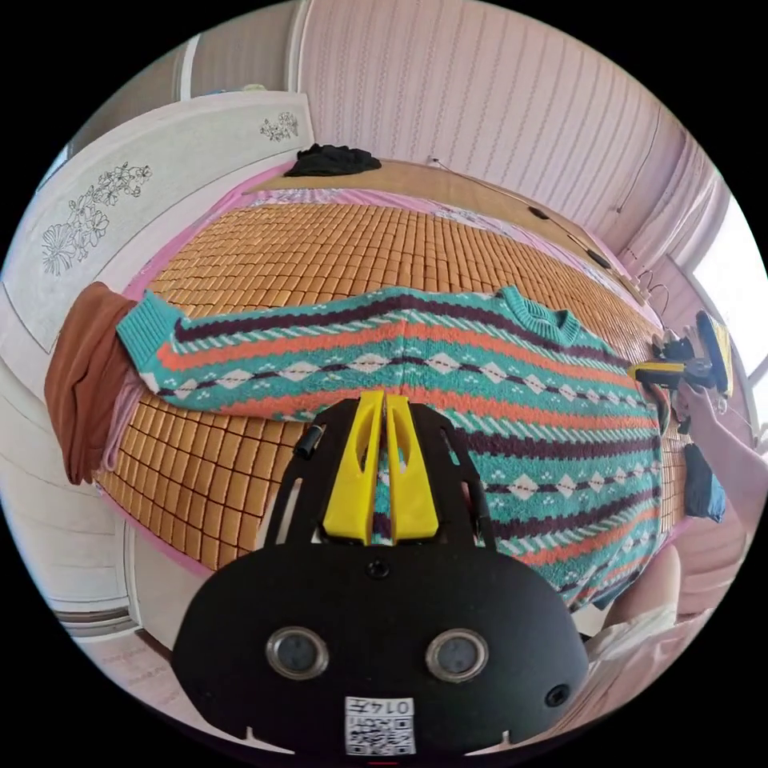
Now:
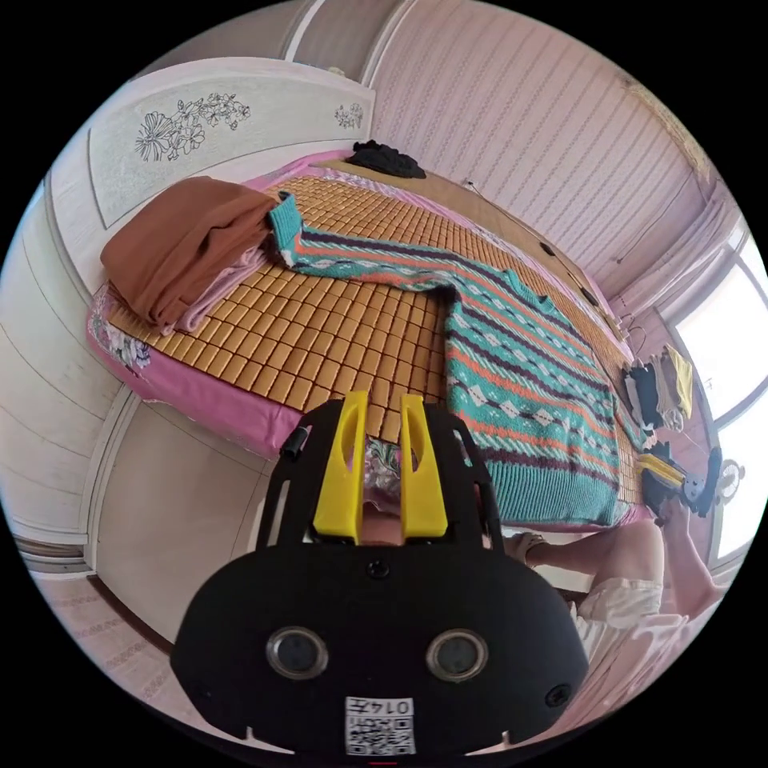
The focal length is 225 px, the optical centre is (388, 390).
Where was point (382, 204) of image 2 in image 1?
[313, 216]
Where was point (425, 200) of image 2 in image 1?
[375, 193]
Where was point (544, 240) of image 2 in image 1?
[532, 203]
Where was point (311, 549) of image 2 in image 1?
on the gripper
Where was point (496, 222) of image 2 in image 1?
[470, 195]
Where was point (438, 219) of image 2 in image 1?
[386, 213]
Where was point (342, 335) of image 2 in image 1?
[232, 470]
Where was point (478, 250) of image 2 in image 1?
[445, 240]
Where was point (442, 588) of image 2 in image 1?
on the gripper
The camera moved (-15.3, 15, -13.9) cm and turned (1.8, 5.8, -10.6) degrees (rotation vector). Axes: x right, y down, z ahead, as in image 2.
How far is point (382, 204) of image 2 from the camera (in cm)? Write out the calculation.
In image 1: (313, 216)
Lens distortion: too large to triangulate
Depth ≈ 64.0 cm
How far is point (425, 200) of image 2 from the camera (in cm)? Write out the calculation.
In image 1: (375, 193)
Lens distortion: too large to triangulate
Depth ≈ 79.0 cm
